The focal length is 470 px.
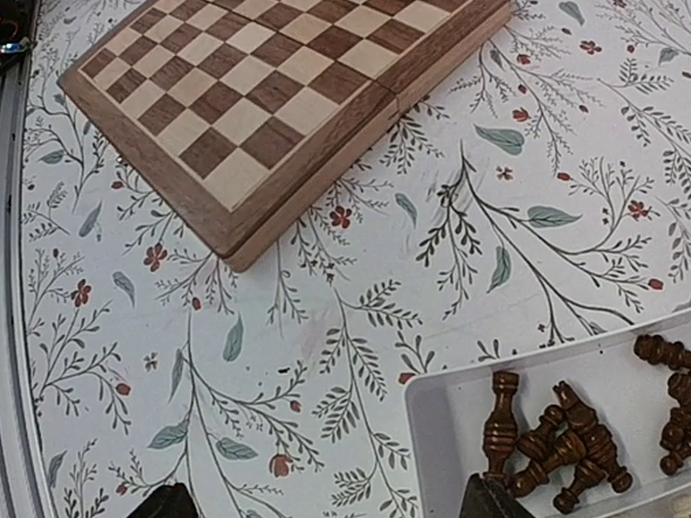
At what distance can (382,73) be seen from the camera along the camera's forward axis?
0.922ft

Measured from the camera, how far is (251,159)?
269mm

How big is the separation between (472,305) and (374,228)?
7.1 cm

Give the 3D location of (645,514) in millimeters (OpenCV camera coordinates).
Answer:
(154, 127, 178)

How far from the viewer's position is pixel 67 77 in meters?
0.351

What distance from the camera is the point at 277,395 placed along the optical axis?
0.237m

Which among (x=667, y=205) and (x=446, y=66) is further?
(x=446, y=66)

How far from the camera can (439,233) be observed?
25.9 centimetres

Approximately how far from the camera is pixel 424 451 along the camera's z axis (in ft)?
0.693

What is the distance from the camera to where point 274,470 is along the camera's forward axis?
22.1cm

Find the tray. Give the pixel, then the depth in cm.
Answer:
(439, 409), 21.9 cm

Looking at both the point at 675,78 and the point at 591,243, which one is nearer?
the point at 591,243

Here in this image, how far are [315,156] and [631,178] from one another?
19.6cm

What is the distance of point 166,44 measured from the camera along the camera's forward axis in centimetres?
33.6

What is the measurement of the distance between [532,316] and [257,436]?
15.8 cm

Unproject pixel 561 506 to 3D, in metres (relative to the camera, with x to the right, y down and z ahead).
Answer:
(0.103, 0.115, 0.182)

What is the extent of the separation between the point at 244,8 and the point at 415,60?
157 mm

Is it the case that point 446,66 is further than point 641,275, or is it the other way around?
point 446,66
